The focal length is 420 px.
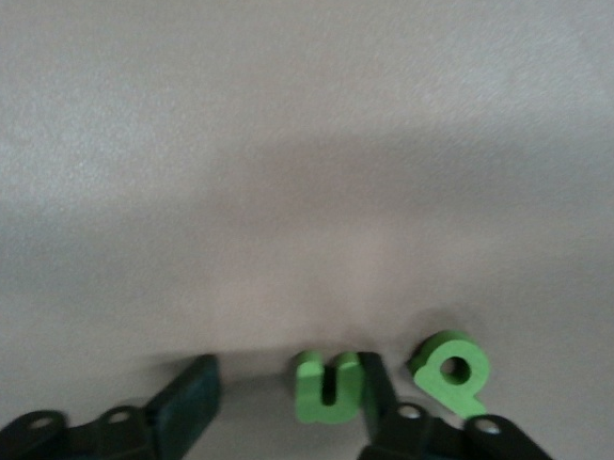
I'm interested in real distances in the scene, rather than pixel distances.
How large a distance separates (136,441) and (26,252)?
0.08 meters

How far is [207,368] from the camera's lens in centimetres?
14.5

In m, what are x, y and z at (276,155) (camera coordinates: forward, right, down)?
(0.138, -0.010, -0.025)

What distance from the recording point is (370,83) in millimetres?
135

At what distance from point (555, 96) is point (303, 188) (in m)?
0.09

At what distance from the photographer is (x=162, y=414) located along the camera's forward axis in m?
0.11

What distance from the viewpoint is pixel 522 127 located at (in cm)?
13.9

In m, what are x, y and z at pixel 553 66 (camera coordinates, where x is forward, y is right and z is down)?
(0.136, 0.083, -0.055)

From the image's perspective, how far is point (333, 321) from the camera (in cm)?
14.9

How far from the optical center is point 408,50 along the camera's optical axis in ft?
0.44

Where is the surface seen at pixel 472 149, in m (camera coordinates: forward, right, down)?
(0.140, 0.057, -0.027)

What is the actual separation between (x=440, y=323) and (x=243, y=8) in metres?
0.13

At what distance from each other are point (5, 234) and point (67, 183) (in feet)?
0.09

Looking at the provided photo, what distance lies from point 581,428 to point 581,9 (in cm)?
15.5

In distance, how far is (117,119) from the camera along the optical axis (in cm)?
13.4

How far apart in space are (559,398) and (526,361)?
2.2 cm

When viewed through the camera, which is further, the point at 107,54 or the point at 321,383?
the point at 321,383

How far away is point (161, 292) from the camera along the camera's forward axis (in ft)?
0.47

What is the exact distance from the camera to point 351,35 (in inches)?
5.21

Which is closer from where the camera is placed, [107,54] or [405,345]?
[107,54]
